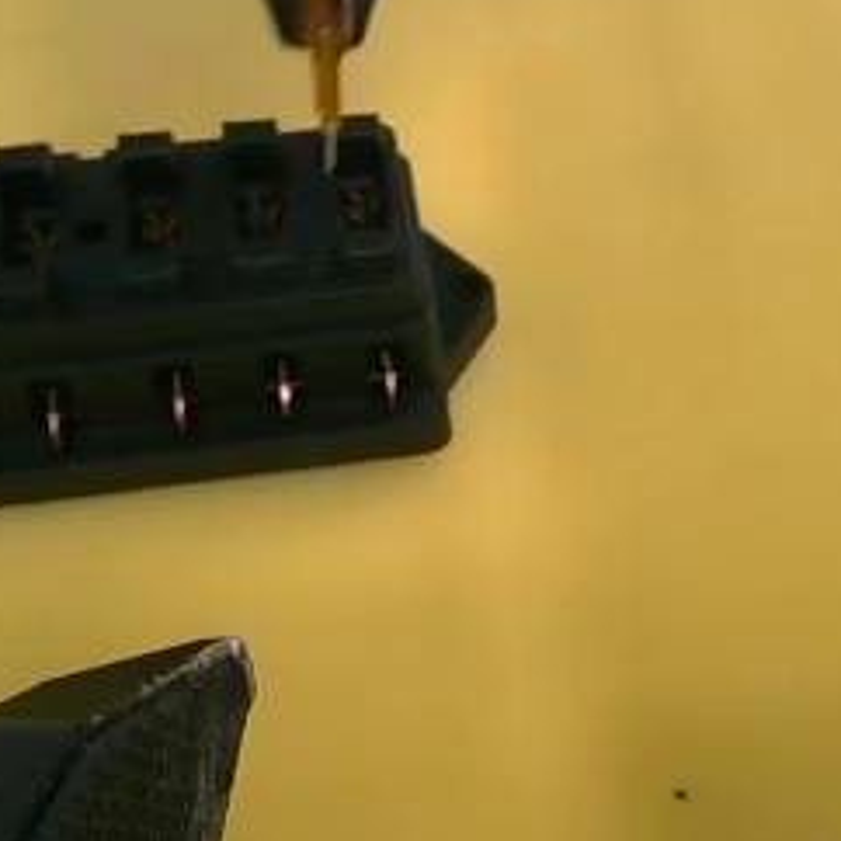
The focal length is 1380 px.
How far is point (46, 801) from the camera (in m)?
0.068
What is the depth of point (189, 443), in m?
0.189
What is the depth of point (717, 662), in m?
0.187
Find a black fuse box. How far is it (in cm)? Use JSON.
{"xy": [36, 321], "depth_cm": 17.9}
